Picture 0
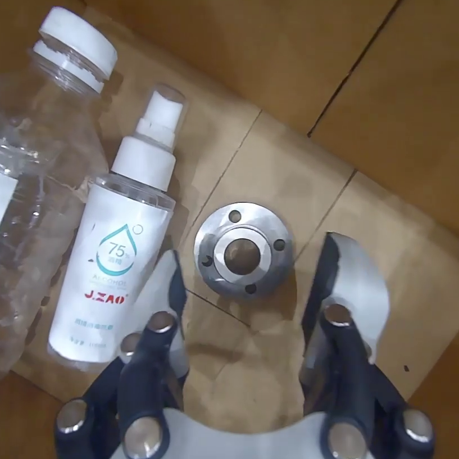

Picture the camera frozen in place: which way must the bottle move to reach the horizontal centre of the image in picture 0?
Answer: right
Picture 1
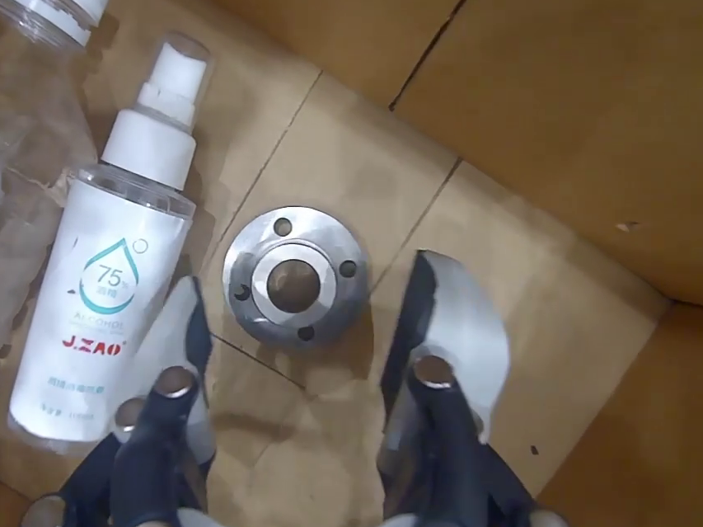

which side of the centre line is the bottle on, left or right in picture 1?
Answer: left
